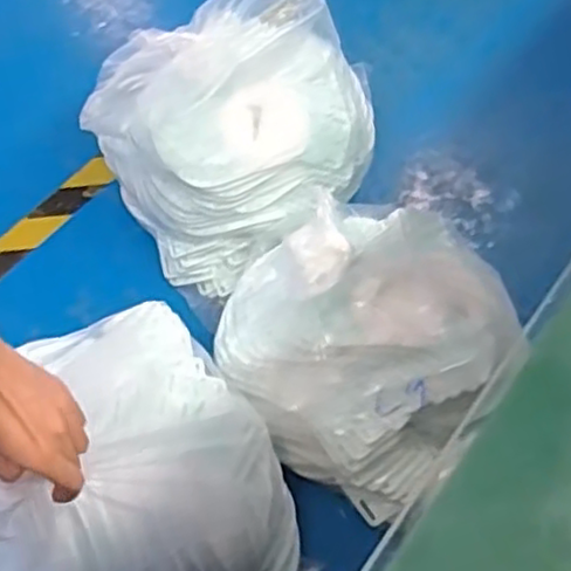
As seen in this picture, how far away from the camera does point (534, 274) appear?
1160mm

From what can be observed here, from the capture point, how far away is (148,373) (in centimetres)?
85.0

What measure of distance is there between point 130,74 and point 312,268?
0.372 meters

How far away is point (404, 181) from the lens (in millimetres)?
1170

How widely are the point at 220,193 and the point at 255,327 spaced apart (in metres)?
0.174

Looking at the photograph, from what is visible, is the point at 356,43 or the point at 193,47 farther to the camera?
the point at 356,43

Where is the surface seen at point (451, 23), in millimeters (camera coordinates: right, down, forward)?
(304, -483, 1408)

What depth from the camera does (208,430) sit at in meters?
0.780

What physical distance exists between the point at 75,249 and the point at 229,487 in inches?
19.00

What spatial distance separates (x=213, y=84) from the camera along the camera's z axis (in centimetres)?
88.7

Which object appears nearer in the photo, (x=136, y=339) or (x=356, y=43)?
(x=136, y=339)

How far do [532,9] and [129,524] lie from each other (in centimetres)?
121.6

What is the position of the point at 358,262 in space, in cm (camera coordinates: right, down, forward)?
(8.3, -2.8, 90.9)

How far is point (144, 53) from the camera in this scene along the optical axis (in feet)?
3.219

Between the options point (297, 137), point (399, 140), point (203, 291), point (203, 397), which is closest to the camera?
point (203, 397)

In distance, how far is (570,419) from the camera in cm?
113.8

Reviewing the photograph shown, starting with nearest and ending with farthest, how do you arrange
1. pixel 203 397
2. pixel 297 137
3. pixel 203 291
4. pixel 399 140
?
pixel 203 397
pixel 297 137
pixel 203 291
pixel 399 140

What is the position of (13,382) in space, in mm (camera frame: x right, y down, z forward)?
(-180, 63, 508)

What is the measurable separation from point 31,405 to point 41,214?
696 mm

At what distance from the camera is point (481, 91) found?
134.6 centimetres

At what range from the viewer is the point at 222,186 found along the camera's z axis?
0.956 metres

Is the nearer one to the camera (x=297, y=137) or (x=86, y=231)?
(x=297, y=137)

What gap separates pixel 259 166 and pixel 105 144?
0.224 meters
